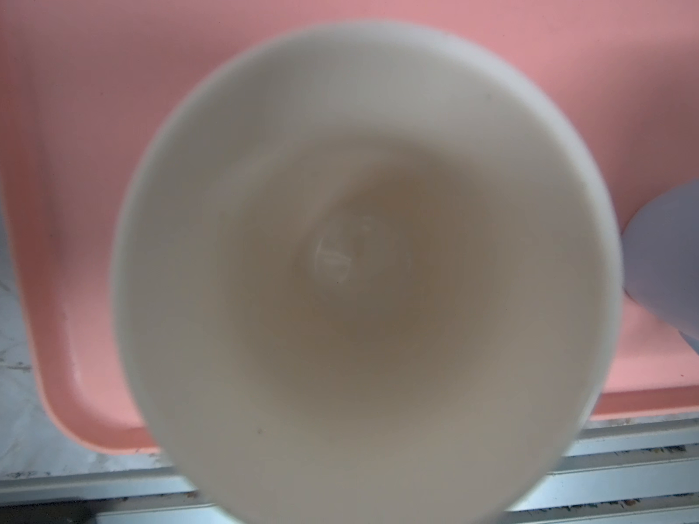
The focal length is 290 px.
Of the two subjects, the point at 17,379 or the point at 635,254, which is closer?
the point at 635,254

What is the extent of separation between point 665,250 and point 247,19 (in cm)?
20.9

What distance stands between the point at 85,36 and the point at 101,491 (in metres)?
0.215

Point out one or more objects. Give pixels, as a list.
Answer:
- cream-lined cup (360, 272)

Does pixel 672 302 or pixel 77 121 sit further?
pixel 77 121

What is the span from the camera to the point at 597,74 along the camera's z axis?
138mm

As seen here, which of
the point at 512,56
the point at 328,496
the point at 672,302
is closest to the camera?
the point at 328,496

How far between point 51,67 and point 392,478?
0.208 m

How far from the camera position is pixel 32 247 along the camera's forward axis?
0.145 metres

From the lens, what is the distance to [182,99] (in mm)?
145

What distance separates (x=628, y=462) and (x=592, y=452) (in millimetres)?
25

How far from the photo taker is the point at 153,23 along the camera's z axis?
144 mm

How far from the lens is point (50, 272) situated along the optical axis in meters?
0.149

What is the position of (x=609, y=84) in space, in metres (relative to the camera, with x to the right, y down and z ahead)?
(0.125, -0.079, 0.138)

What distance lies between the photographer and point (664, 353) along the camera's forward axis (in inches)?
5.81

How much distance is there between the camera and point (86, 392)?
6.14 inches

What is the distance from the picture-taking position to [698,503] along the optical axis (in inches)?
6.24

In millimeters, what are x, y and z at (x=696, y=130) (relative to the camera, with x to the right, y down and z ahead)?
(170, -60, 138)
